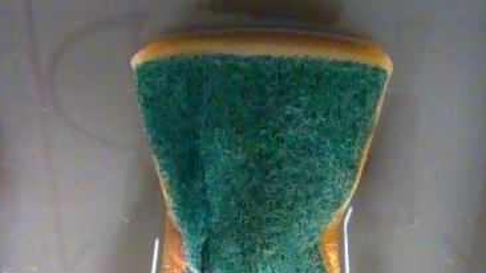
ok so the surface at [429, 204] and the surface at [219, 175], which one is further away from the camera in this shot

The surface at [429, 204]

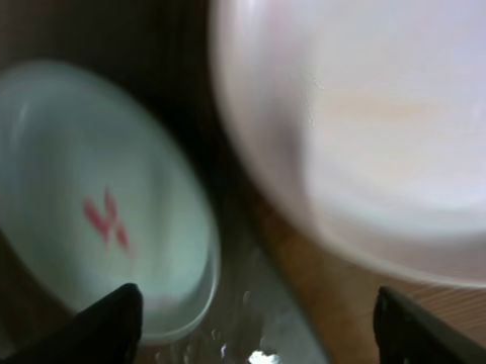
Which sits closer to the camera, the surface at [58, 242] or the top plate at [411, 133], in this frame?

The top plate at [411, 133]

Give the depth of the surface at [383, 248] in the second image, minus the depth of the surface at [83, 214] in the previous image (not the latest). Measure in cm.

3.2 centimetres

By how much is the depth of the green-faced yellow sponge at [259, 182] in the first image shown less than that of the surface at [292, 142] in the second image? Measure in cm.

7.1 centimetres

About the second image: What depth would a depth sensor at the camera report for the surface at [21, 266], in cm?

34.4 centimetres

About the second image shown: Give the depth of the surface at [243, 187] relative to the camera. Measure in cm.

18.7 centimetres

